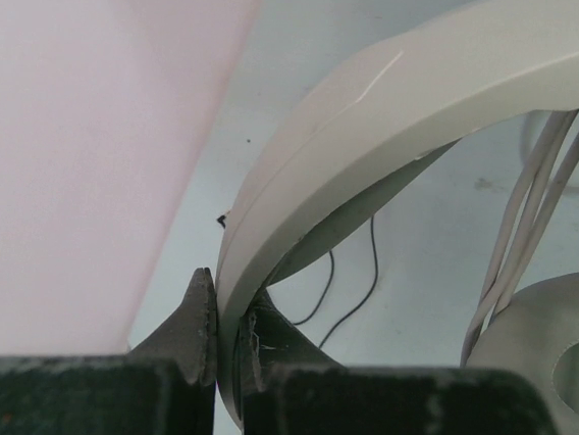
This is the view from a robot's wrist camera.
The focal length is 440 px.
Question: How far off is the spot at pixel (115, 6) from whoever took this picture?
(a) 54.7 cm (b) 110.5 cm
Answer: (a)

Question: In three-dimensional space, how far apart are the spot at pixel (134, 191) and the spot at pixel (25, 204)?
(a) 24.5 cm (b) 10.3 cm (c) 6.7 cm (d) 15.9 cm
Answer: (d)

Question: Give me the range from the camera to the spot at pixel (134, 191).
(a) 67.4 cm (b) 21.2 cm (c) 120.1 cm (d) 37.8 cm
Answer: (a)

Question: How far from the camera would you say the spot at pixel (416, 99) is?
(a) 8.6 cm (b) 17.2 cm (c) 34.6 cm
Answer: (a)

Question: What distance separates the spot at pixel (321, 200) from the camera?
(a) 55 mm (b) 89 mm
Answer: (b)

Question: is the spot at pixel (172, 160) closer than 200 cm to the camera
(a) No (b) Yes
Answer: (b)

